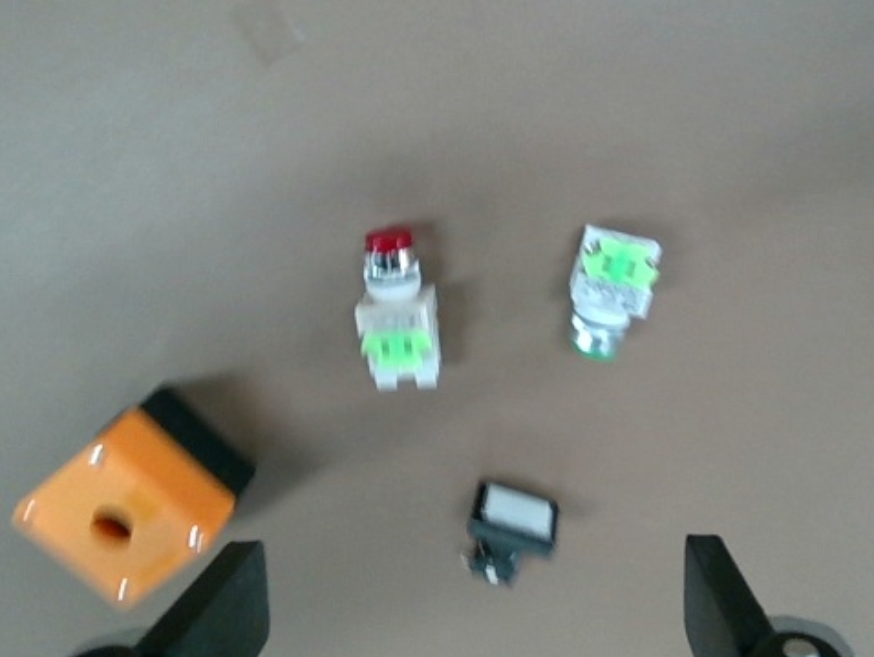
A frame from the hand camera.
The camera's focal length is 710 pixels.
- In the photo, does the red button at (x=394, y=319) appear to the left of the hand? True or false?
= true
- pointing at the white-green part without red cap at (x=613, y=284): required horizontal and vertical move
(in millimetres) Leave out the unit. Count right and down as positive.
= 53, -47
- How far away along the pointing direction is the white-green part without red cap at (x=613, y=284) from the gripper fingertips in millimetres? Leave out the unit.
= 186
- How far should the end effector advance along its axis to be level with the red button at (x=394, y=319) in millimetres? Leave out the unit.
= 196
- How distant is the orange box at (x=127, y=495) from the gripper fingertips in millimetres? Leave out the unit.
= 272
- how much up/down does the arm need to go, in the gripper's own frame, to face the red button at (x=394, y=319) straight on
(in millimetres) Leave out the unit. Positive means down.
= -28
